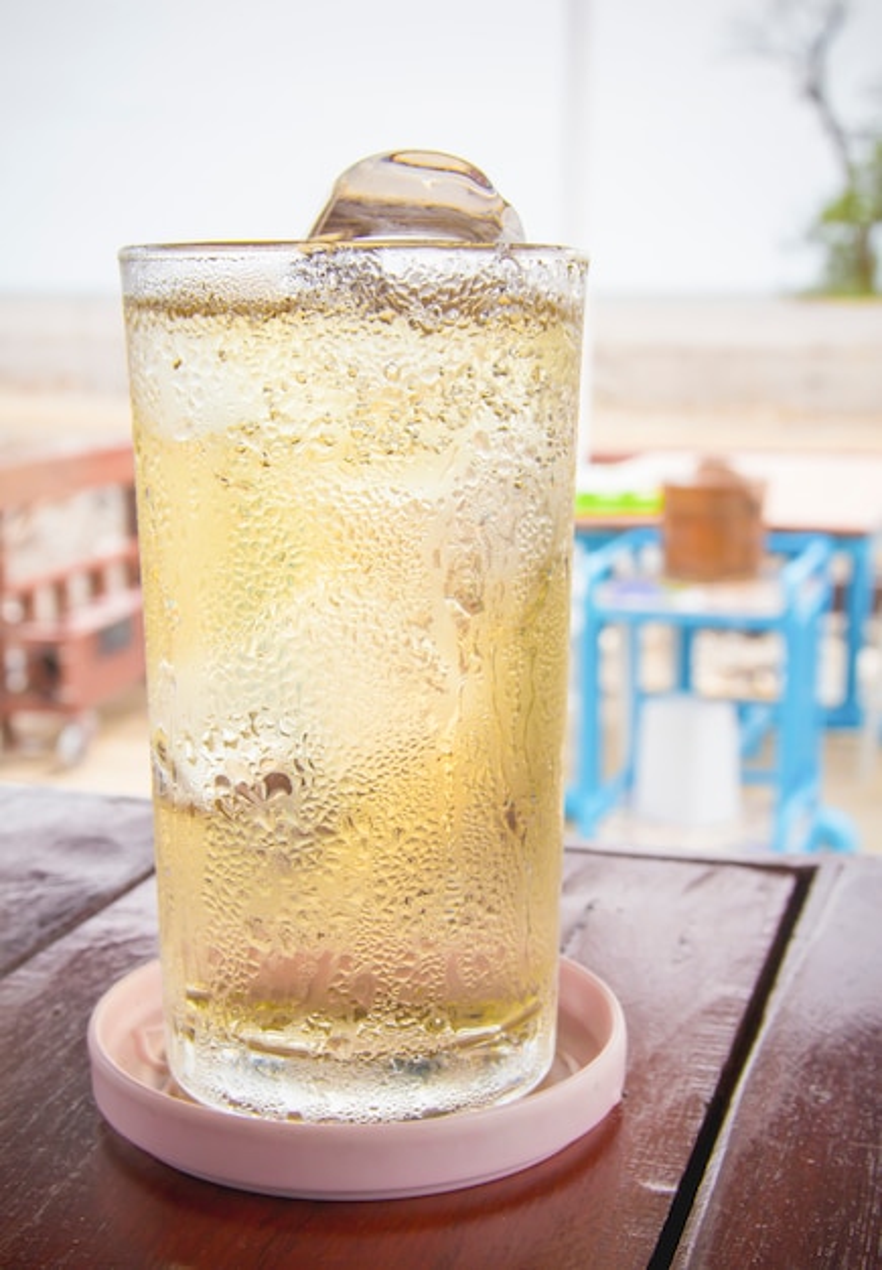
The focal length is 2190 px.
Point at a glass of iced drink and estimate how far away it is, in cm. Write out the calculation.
Location: (357, 644)
Edge pixels: (357, 1114), (365, 165)
Size in pixels = √((365 - 357)² + (1114 - 165)²) = 949 px
True size ≈ 15.9 cm
Distance from the camera = focal length × true size / size in pixels = 2190 × 15.9 / 949 = 36.7 cm
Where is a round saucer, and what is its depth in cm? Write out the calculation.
Location: (353, 1147)
Edge pixels: (102, 1110), (617, 1102)
Size in pixels = √((617 - 102)² + (1110 - 1102)²) = 515 px
True size ≈ 8.7 cm
Distance from the camera = focal length × true size / size in pixels = 2190 × 8.7 / 515 = 37.0 cm
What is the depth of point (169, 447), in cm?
37.0
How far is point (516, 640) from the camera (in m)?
0.372
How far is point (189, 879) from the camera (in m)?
0.373
